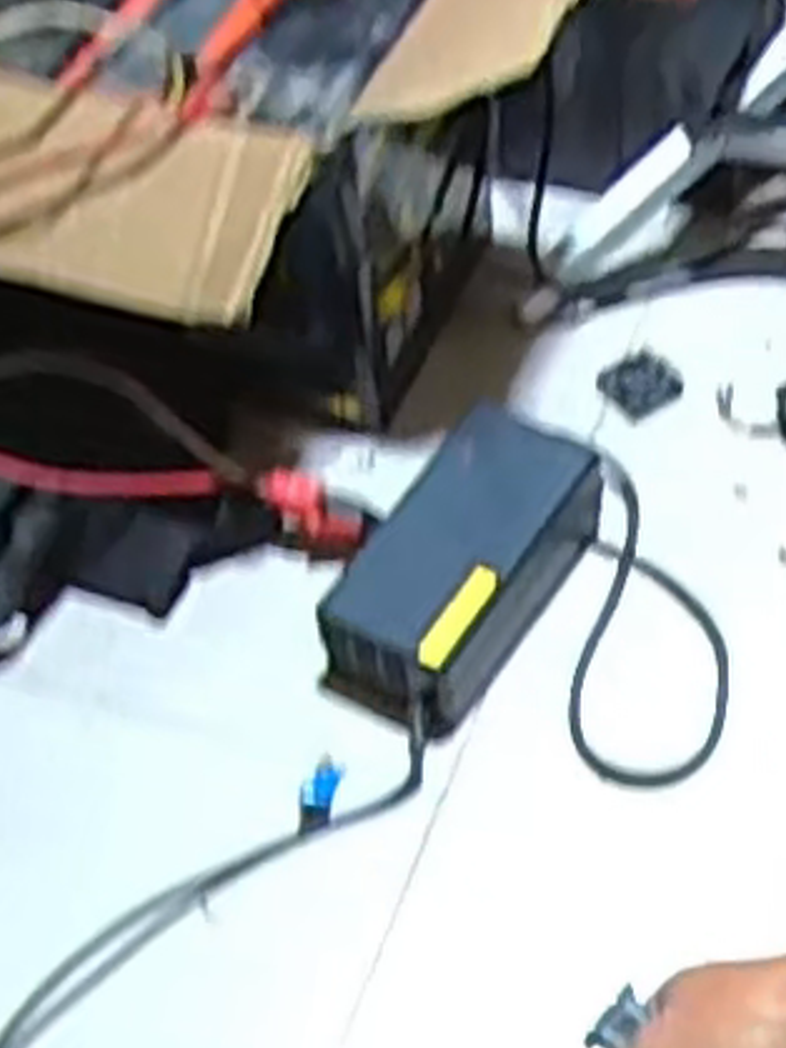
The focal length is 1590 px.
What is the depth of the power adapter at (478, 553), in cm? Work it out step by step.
Endpoints: (557, 433), (360, 706)
True size ~ 17.6 cm
Size in pixels = sqrt((557 - 360)**2 + (706 - 433)**2) = 337 px
Distance from the camera = focal length * true size / size in pixels = 1590 * 17.6 / 337 = 83.0 cm
